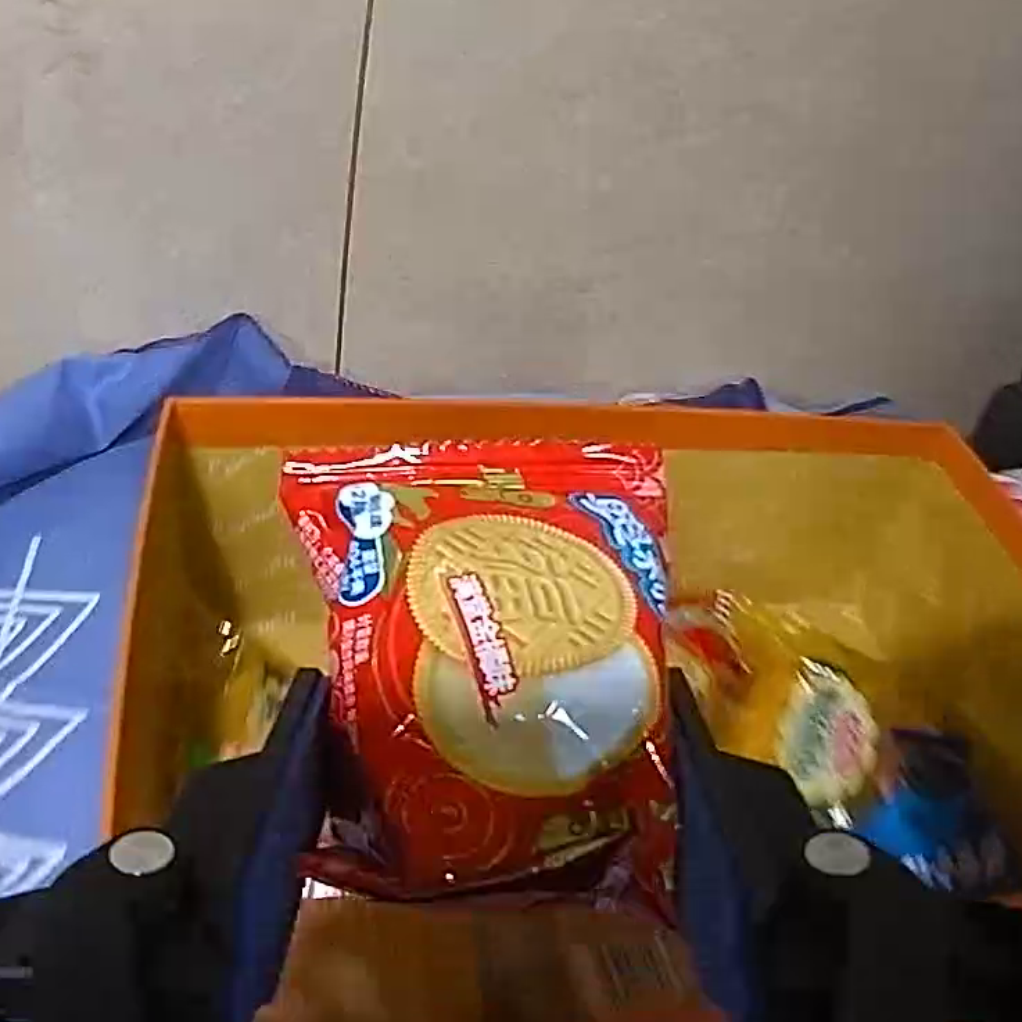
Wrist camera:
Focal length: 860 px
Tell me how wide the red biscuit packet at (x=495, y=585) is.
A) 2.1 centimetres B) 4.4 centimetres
B
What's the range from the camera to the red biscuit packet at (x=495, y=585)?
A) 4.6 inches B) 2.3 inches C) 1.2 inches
A
